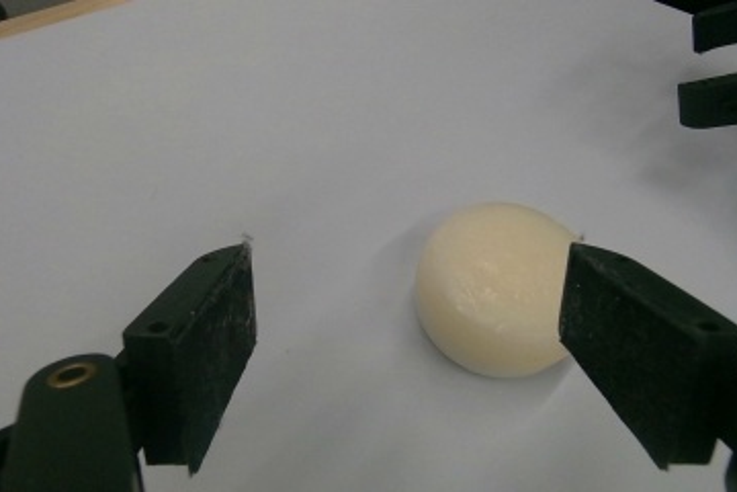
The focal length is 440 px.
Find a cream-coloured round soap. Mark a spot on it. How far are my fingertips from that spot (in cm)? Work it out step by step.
Where the fingertips would meet: at (402, 271), depth ~ 11.2 cm
Cream-coloured round soap: at (492, 288), depth ~ 15.2 cm
Ahead = object depth - fingertip depth = 15.2 - 11.2 = 4.0 cm
Right of the fingertips ~ 3.5 cm
Down from the fingertips ~ 0.8 cm
Distance = sqrt(ahead**2 + right**2 + down**2) = sqrt(4.0**2 + 3.5**2 + 0.8**2) = 5.4 cm
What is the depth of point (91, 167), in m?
0.229
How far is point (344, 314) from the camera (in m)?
0.182
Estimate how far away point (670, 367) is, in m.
0.069
